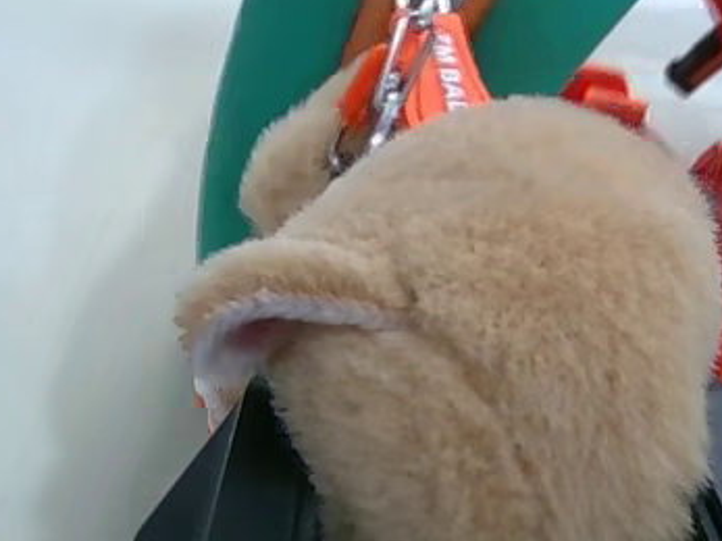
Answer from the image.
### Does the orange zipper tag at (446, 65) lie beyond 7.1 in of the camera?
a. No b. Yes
a

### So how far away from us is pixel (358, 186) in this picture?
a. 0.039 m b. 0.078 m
b

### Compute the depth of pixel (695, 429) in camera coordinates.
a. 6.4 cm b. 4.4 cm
a

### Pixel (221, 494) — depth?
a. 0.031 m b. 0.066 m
b

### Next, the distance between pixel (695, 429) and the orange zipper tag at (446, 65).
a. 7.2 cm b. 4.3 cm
a

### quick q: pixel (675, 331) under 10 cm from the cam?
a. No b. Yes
b

